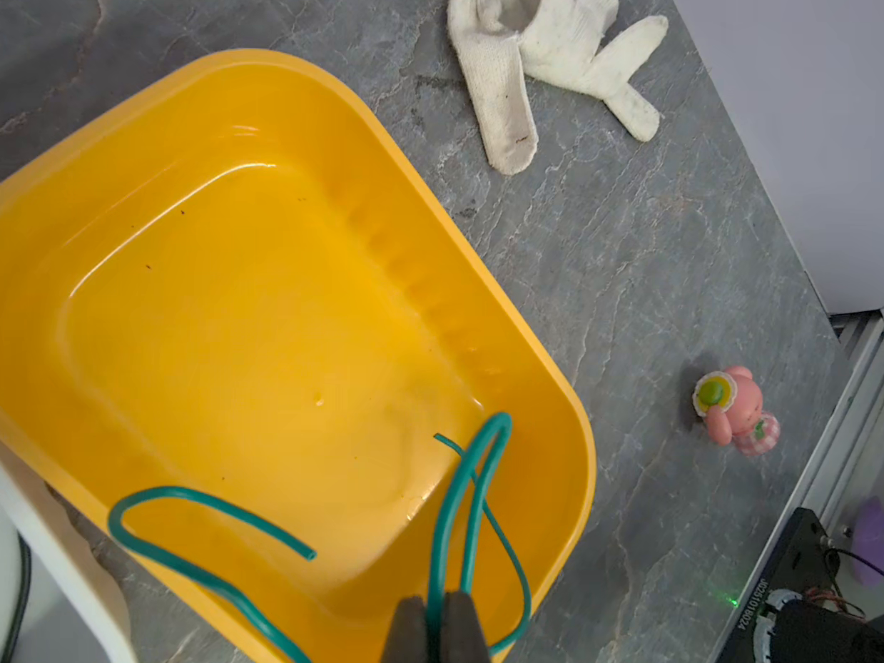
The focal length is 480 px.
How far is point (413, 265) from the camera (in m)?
0.240
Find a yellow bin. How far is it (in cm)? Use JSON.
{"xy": [222, 310], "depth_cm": 22.6}
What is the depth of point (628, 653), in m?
0.327
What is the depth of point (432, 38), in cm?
28.3
